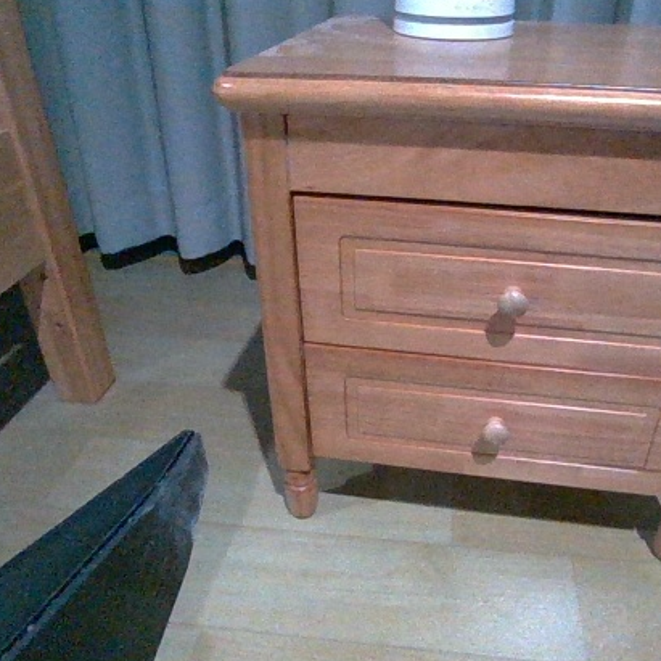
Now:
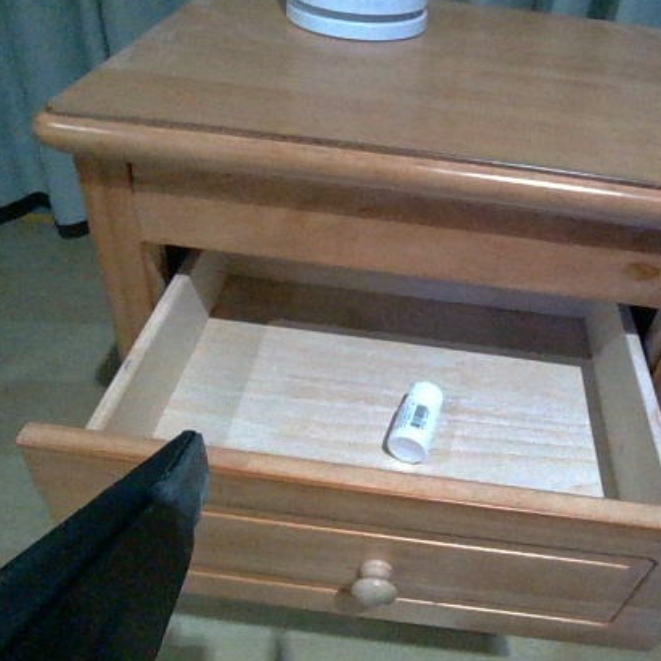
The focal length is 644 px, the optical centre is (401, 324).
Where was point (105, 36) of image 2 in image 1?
hidden
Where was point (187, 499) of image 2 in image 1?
on the gripper
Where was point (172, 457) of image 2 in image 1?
on the gripper
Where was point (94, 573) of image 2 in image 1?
on the gripper
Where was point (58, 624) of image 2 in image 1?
on the gripper
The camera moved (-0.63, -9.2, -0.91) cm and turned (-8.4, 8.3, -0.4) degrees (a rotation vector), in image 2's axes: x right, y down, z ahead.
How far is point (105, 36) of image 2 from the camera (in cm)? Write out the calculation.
Match in image 1: hidden, so can't triangulate
Estimated depth ≈ 92.1 cm
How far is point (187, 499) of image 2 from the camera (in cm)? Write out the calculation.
Match in image 1: it moves with the camera, so can't triangulate
Estimated depth ≈ 9.4 cm
